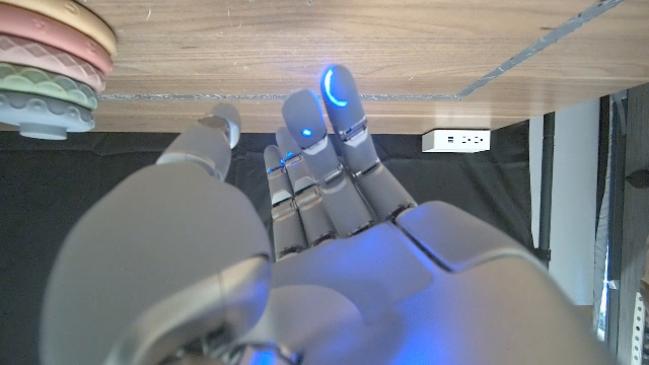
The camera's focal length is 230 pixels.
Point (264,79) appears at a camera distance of 307 mm.
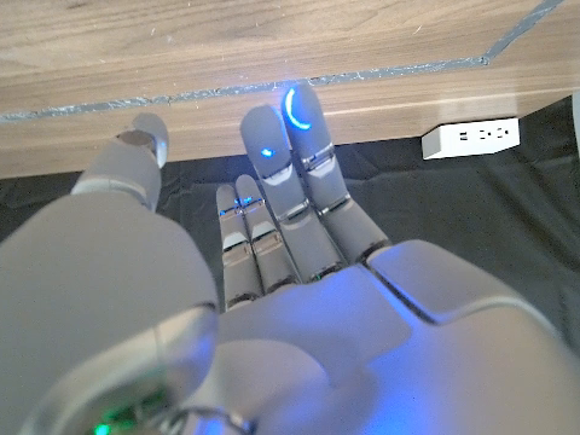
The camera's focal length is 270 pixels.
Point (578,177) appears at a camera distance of 509 mm.
